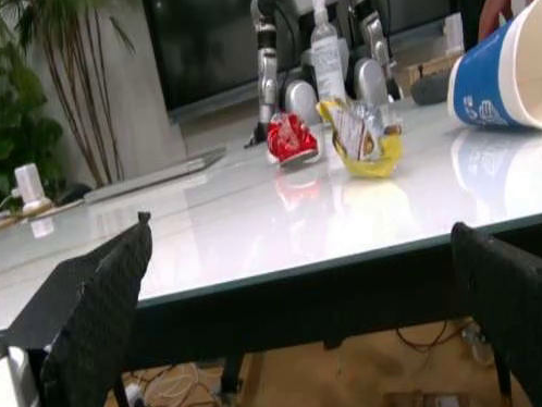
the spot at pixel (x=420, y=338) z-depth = 142 cm
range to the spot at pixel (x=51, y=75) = 256 cm
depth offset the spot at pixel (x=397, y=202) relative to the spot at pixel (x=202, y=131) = -234 cm
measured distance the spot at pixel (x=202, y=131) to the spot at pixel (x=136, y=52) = 63 cm
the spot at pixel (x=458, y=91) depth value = 36 cm
